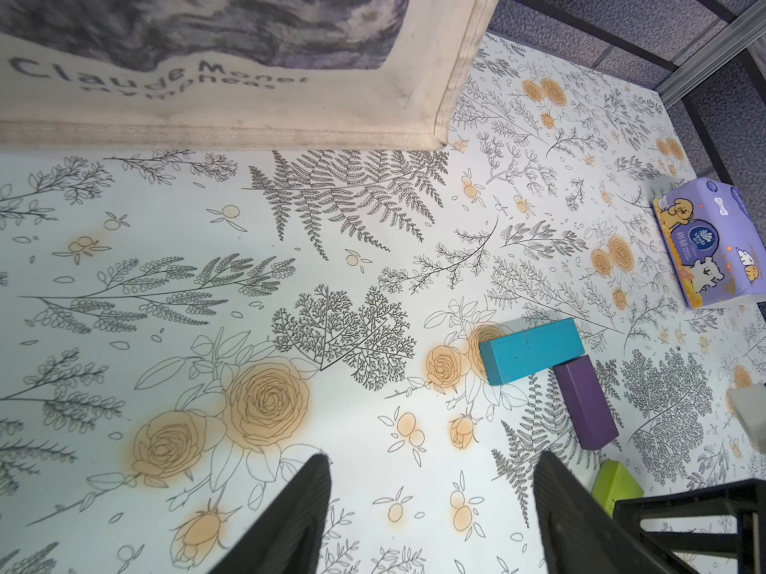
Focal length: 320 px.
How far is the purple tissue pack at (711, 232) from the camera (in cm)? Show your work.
Physical span ≈ 13.7 cm
Edges: (692, 181), (738, 304)
Span in pixels = √((738 − 692)² + (304 − 181)²) = 131 px
Distance from the camera = focal length × physical span / span in pixels = 320 × 13.7 / 131 = 33.5 cm
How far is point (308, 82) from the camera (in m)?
0.165
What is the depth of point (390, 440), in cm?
18.7
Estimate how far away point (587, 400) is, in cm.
24.3
